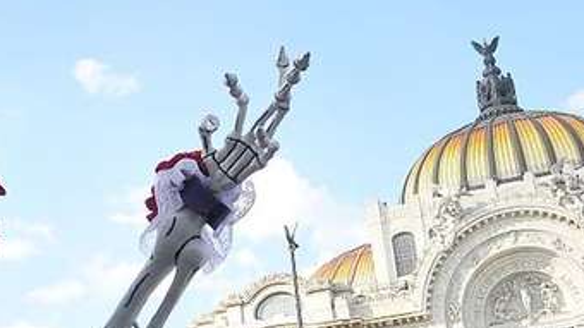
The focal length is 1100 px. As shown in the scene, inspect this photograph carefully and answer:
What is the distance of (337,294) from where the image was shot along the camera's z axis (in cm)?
4376

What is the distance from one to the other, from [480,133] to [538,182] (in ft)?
23.1

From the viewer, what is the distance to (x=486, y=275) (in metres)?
41.7

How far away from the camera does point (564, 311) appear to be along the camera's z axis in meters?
41.5

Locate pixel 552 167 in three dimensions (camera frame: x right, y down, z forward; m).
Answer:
(10.51, 0.14, 45.76)

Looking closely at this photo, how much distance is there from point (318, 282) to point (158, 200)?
40687 millimetres

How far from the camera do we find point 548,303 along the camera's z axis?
41.7 metres

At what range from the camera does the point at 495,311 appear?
138 ft

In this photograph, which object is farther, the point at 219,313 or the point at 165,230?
the point at 219,313

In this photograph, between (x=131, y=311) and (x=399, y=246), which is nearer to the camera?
(x=131, y=311)

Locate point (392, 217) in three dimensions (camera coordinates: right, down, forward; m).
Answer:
(4.21, 2.26, 47.03)

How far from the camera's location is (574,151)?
48191mm

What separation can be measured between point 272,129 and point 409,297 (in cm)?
4013

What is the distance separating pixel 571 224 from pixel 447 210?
437 cm

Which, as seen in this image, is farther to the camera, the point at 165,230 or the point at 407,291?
the point at 407,291

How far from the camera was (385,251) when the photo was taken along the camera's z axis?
152 feet

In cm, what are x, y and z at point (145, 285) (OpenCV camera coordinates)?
(-46, 39, 344)

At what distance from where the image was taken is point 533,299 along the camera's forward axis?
41848 mm

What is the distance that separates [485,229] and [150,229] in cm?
3836

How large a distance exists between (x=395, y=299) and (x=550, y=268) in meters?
5.96

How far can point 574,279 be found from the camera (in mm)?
41187
